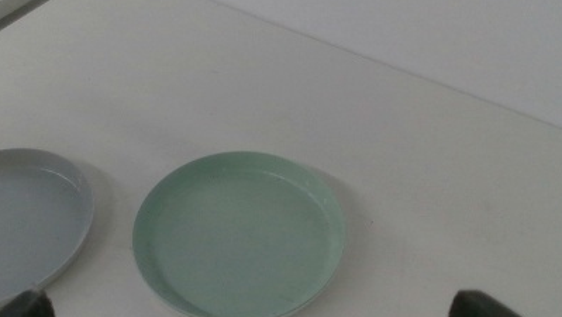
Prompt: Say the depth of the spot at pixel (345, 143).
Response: 0.647 m

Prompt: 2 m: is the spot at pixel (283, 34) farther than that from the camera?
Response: No

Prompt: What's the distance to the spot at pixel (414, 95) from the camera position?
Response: 0.692 m

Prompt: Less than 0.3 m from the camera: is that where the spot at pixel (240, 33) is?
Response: No

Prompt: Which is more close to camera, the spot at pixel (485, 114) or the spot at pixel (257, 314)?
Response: The spot at pixel (257, 314)

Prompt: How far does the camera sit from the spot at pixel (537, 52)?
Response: 0.615 m

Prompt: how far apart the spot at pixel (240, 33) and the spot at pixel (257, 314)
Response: 0.380 m

